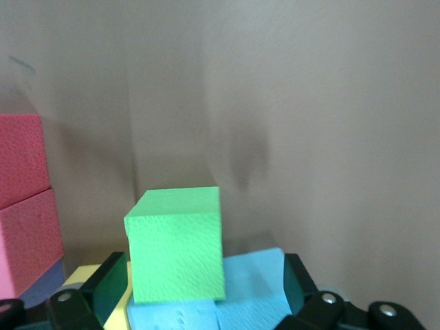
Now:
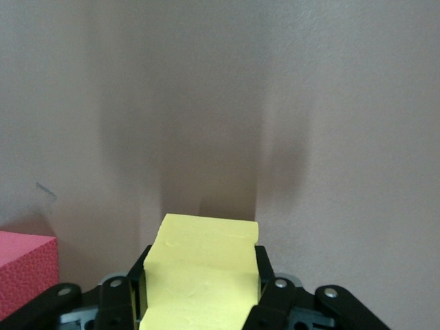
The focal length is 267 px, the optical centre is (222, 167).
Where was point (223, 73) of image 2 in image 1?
out of view
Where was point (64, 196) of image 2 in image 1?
[44, 68]
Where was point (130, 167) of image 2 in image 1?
[111, 29]
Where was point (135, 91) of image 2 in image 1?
out of view
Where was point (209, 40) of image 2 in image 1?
out of view
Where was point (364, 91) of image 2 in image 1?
out of view
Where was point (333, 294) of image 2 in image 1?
on the gripper
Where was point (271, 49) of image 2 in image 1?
out of view
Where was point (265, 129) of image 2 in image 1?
out of view
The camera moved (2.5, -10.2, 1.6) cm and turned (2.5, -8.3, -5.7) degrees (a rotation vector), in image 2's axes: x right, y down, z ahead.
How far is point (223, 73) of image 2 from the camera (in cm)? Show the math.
Match in image 1: out of view, so can't triangulate
Estimated depth ~ 18.0 cm
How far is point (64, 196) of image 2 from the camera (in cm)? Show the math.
Match in image 1: (44, 68)
Lens distortion: small
Without the rotation = (44, 68) rotated by (-2.5, 8.3, 5.7) degrees = (106, 74)
Shift in y = 74 - 196 = -122 px
Pixels from centre = 74 - 167 = -93 px
Depth = (focal length * move down - pixels from centre * move ahead) / shift = (267 * (-10.2) - (-93) * 1.6) / (-122) = (-2723.4 - (-148.8)) / (-122) = -2574.6 / (-122) = 21.1 cm
